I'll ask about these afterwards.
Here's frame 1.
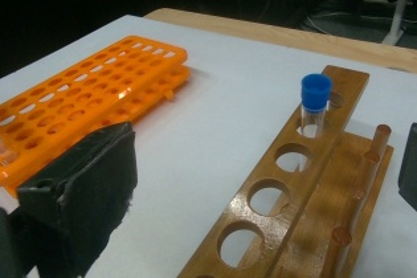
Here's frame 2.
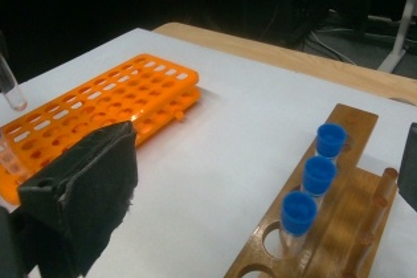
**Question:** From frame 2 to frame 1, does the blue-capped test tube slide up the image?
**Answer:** Yes

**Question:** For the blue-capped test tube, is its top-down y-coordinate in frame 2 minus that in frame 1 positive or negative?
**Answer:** Positive

